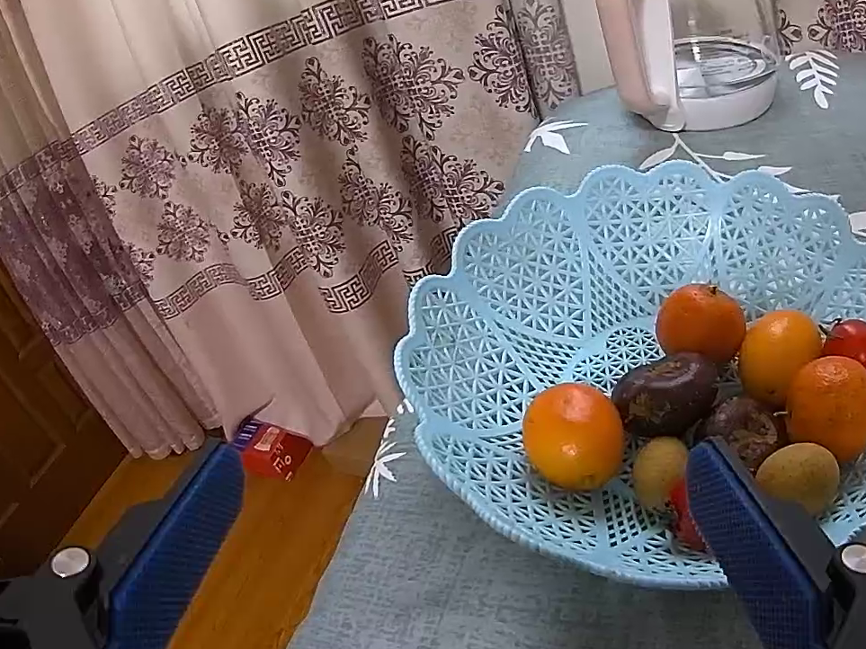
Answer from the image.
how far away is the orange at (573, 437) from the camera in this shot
0.185m.
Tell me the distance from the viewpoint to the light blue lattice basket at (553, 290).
0.271m.
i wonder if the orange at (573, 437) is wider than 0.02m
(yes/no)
Yes.
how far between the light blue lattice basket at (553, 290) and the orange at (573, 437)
0.101m.
